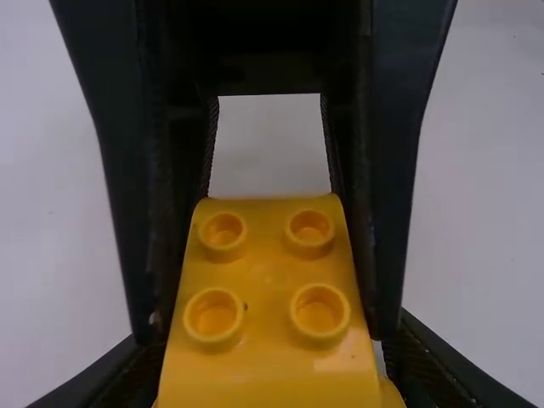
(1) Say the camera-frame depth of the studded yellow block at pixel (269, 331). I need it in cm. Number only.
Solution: 5.3
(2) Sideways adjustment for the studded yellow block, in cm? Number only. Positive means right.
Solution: -0.2
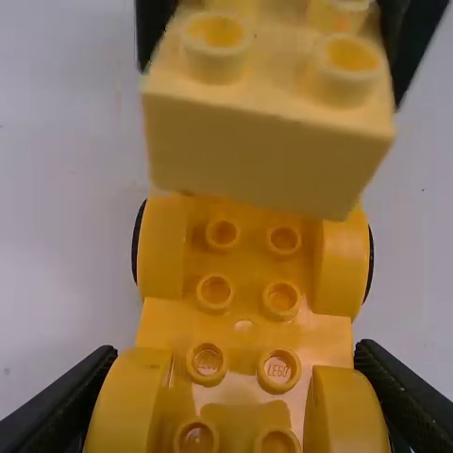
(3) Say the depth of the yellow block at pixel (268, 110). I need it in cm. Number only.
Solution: 4.7
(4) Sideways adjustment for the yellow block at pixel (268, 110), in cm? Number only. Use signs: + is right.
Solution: 0.4
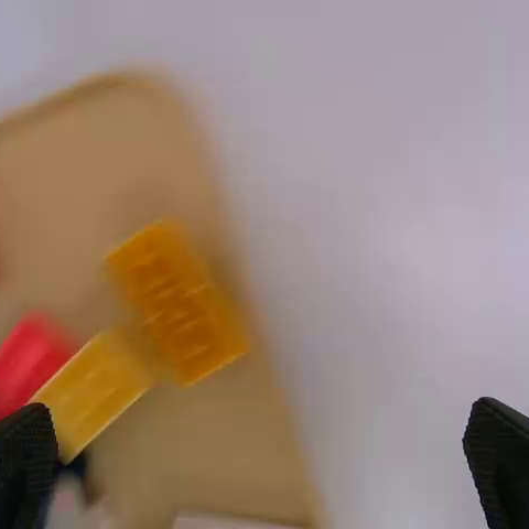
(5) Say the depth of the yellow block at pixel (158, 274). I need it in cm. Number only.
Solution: 17.4
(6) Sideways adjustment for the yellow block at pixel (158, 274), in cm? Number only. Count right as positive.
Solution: -4.2
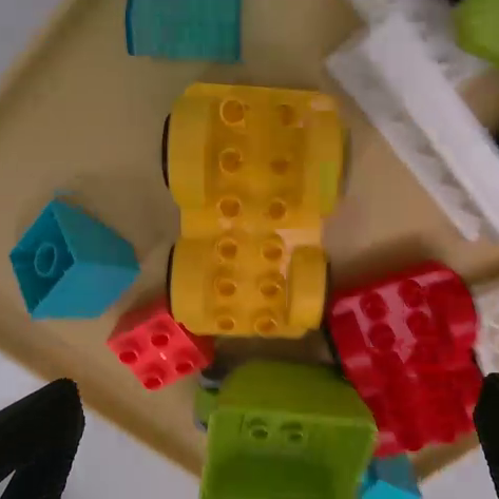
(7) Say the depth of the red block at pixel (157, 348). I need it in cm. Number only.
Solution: 16.9
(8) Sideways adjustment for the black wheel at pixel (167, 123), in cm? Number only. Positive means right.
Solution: -3.8
